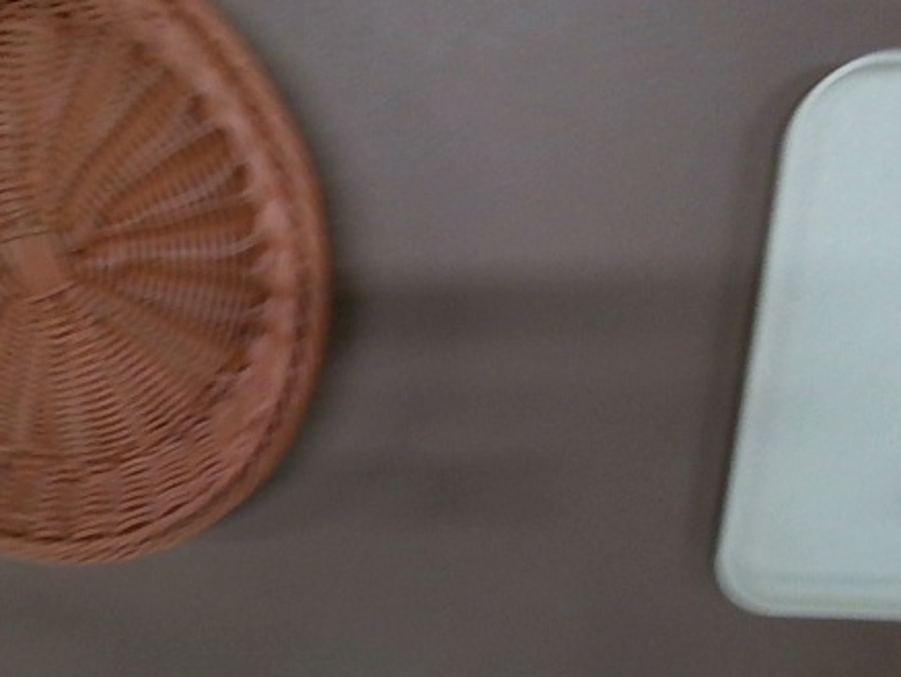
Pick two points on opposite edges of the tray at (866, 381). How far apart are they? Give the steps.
Actual size ≈ 27.6 cm
Opposite edges: (866, 58), (866, 618)
Size in the image = 618 - 58 = 560 px
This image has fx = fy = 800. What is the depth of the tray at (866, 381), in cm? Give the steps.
Depth = focal length × actual size / size in the image = 800 × 27.6 / 560 = 39.4 cm
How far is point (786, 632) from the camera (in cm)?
43.6
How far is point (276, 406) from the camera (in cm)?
36.0
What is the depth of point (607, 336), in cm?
38.6
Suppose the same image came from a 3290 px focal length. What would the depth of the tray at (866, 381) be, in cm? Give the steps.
Depth = focal length × actual size / size in the image = 3290 × 27.6 / 560 = 162.2 cm
